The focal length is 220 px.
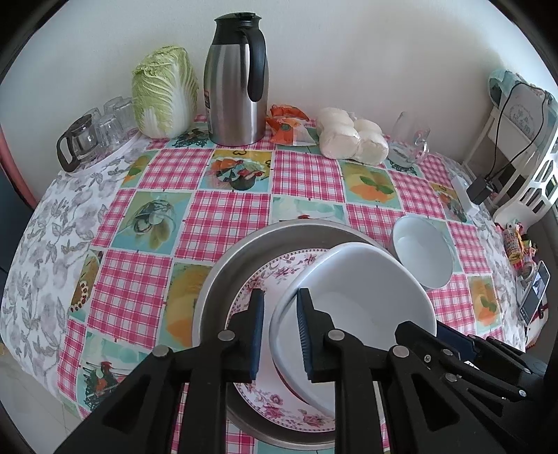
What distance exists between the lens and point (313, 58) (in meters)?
0.376

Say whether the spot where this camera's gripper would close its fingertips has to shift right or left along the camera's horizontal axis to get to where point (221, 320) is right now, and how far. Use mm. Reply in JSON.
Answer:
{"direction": "left", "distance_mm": 50}

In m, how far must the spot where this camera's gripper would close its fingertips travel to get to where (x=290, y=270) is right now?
0.087

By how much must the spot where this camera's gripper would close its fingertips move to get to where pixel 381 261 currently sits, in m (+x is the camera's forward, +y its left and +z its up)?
(0.007, -0.073, 0.020)

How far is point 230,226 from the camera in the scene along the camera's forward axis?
296mm

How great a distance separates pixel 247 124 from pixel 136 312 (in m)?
0.369

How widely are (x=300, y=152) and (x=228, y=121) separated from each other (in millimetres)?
153

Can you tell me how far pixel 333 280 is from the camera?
0.148 metres

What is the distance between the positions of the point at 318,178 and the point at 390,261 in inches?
10.19

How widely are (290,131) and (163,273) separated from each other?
33.4 centimetres

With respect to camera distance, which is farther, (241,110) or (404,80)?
(404,80)

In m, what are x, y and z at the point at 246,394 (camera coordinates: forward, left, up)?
(0.140, 0.026, -0.125)

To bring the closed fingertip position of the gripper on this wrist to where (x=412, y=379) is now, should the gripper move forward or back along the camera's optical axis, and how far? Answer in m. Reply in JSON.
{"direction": "back", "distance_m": 0.078}

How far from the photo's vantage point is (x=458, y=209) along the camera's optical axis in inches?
14.83

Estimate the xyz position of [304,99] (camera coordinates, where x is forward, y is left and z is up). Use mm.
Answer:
(476, -71, 374)

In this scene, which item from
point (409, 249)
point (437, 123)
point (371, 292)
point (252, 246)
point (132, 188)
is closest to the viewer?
point (371, 292)

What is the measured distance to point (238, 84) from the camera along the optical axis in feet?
0.972

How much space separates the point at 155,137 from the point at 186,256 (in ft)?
1.023

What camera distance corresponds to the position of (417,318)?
0.403ft

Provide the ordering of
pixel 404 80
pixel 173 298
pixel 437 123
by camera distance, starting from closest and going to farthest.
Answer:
pixel 173 298, pixel 404 80, pixel 437 123

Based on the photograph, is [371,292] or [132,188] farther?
[132,188]

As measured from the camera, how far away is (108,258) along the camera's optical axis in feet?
0.807

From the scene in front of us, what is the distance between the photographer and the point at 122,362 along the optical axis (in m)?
0.178

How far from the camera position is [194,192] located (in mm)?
324

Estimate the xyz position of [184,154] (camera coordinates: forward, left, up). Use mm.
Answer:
(375, 188, 171)

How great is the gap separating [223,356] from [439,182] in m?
0.600

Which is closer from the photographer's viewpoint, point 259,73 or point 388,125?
point 259,73
